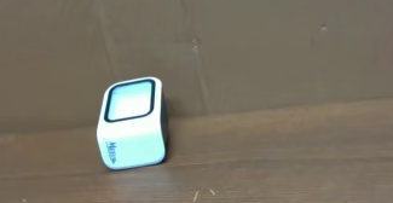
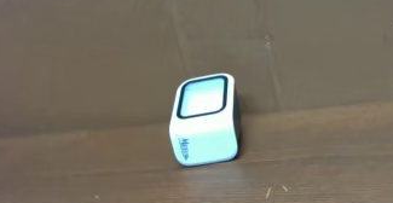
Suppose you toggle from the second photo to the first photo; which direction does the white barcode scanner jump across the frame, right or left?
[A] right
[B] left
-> [B]
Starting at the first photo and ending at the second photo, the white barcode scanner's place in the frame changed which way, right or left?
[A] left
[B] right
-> [B]
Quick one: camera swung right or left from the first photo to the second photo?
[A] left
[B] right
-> [A]
